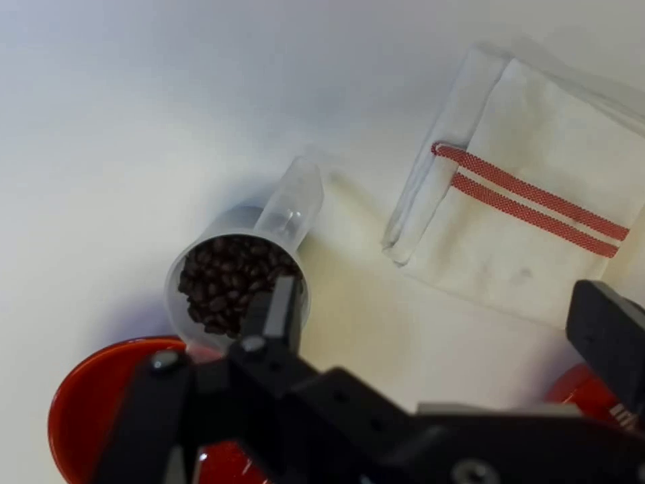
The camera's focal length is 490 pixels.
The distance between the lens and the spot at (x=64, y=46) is 32 centimetres.
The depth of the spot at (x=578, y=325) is 15 centimetres.
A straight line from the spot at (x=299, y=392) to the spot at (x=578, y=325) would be 10 centimetres long.
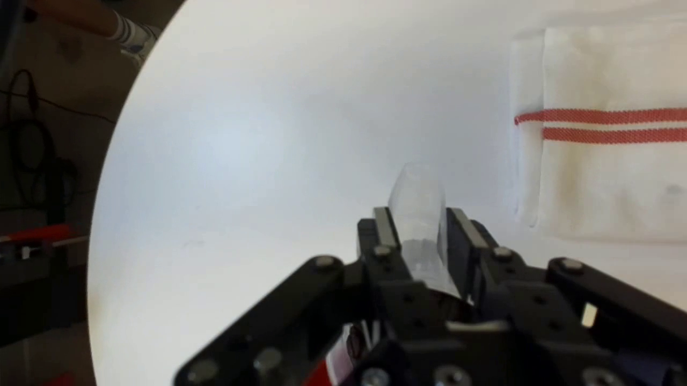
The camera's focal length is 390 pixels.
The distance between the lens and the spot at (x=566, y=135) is 30 centimetres.
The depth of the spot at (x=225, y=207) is 41 centimetres.
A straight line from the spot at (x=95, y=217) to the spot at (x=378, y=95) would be 36 centimetres long.
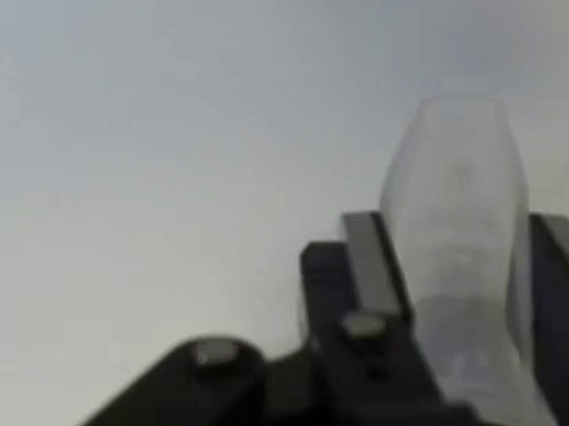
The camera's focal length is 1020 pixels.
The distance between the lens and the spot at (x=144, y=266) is 39 centimetres.
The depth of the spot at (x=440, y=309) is 17 centimetres.
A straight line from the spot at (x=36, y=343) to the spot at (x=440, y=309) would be 26 centimetres long.
